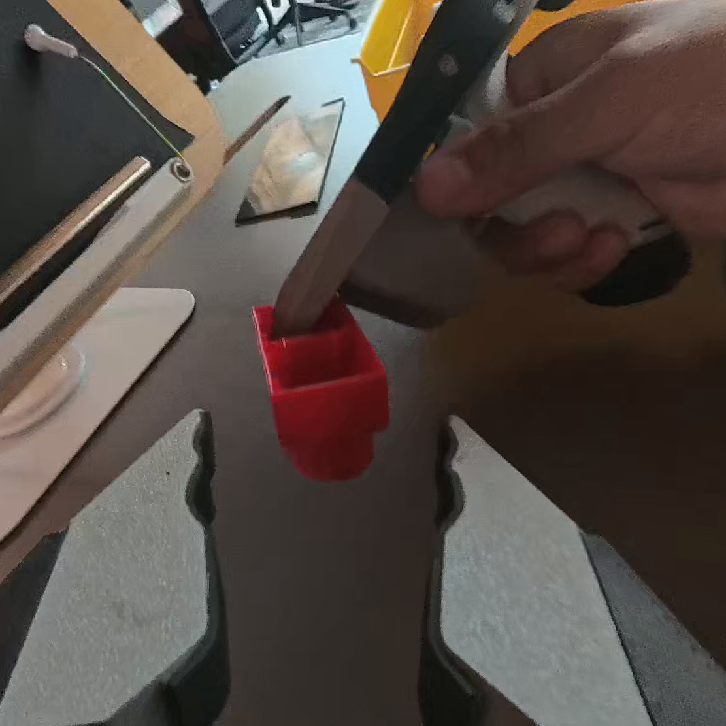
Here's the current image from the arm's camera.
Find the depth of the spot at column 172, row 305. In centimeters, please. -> roughly 38.5cm
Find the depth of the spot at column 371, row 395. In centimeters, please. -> roughly 14.3cm
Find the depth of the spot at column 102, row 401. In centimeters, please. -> roughly 32.3cm
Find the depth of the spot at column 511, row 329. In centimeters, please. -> roughly 27.5cm
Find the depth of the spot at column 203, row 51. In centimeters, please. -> roughly 256.0cm
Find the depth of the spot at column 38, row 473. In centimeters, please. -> roughly 28.9cm
